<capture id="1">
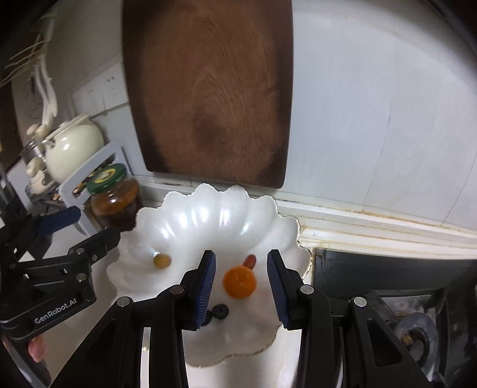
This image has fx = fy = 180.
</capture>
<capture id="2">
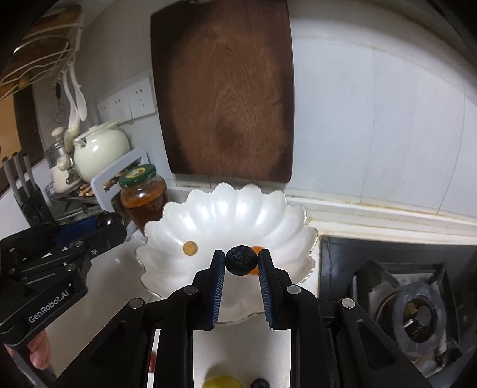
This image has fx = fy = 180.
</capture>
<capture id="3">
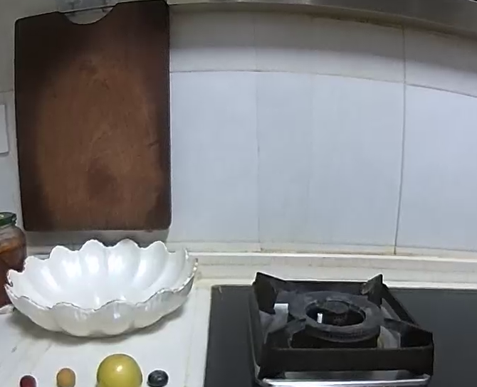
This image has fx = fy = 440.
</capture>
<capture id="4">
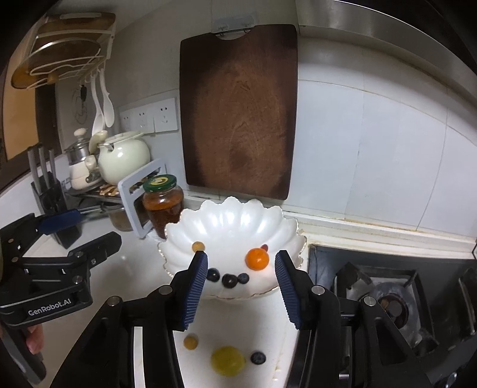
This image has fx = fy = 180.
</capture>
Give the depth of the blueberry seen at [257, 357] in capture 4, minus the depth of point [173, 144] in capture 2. -163 mm
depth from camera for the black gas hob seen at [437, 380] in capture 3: 439 mm
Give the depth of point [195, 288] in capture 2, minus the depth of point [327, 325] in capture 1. 27 mm
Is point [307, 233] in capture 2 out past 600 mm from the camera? No
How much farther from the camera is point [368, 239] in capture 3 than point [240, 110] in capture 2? 497 mm
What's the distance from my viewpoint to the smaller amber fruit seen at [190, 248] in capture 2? 308 mm
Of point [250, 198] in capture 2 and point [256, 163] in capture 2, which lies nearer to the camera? Point [256, 163] in capture 2
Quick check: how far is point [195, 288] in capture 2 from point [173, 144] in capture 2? 345 mm
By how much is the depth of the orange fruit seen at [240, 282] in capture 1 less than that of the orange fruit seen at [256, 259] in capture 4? 112 mm
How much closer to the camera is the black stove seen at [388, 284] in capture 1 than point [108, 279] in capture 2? 64 mm
